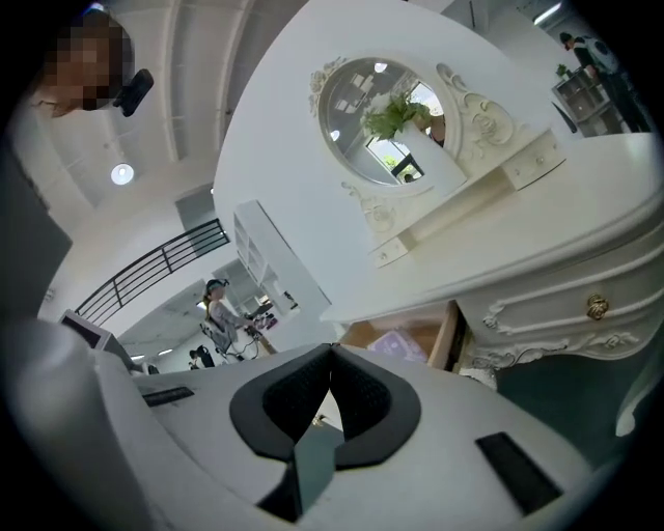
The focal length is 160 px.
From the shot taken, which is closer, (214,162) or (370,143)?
(370,143)

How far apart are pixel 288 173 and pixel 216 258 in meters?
3.21

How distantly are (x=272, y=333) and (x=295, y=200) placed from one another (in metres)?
0.97

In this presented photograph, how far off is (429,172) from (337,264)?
751mm

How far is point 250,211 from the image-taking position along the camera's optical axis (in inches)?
52.72

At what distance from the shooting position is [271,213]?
131.8 centimetres

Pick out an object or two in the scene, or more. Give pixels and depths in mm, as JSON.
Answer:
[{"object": "drawer", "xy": [399, 342], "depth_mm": 266}]

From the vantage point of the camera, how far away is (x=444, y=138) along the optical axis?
334 millimetres

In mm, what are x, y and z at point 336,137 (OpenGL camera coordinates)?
(21, 573, -588)

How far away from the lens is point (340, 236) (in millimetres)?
873

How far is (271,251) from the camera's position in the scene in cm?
130.8

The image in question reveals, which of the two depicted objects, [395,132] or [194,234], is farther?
[194,234]

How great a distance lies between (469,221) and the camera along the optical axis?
1.096ft

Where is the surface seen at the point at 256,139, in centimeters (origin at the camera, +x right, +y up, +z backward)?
(-57.1, 95.3, -93.2)

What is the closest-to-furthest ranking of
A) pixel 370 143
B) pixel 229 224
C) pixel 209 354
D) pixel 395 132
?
pixel 395 132 → pixel 370 143 → pixel 209 354 → pixel 229 224

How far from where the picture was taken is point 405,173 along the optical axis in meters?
0.50

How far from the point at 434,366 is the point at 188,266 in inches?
163.81

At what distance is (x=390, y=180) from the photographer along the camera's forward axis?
0.55 meters
